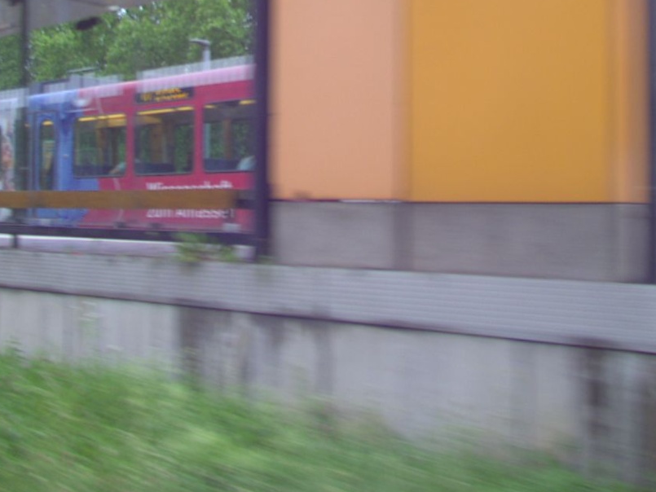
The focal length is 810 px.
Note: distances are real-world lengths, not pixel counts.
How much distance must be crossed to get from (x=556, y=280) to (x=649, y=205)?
516 mm

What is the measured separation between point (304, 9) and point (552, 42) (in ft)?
5.04

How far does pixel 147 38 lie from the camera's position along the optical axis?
3800cm

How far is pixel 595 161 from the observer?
3668 millimetres

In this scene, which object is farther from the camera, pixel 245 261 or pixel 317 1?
pixel 245 261

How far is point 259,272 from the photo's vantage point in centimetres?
479

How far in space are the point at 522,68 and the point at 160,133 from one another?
45.6 ft

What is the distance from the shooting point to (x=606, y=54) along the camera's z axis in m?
3.61

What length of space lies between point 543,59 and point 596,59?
251 mm

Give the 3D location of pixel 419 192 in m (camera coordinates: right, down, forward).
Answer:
(0.47, -0.27, 4.22)

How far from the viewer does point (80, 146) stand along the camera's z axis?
49.4 feet

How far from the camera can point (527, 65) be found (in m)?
3.83

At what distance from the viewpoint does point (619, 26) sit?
3.60m

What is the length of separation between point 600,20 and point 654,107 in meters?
0.46

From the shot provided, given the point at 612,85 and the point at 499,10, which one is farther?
the point at 499,10

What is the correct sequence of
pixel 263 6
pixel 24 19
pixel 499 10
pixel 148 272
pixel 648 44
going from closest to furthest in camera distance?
pixel 648 44 < pixel 499 10 < pixel 263 6 < pixel 148 272 < pixel 24 19

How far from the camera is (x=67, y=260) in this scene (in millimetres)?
5951

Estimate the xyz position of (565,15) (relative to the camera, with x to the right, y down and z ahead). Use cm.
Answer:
(110, -104, 374)

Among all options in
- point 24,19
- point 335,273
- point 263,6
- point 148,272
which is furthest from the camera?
point 24,19

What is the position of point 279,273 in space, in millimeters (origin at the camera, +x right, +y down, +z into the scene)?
(-287, 150, 4749)

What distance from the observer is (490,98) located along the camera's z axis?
3.97 m

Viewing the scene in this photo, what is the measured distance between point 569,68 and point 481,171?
2.07 ft
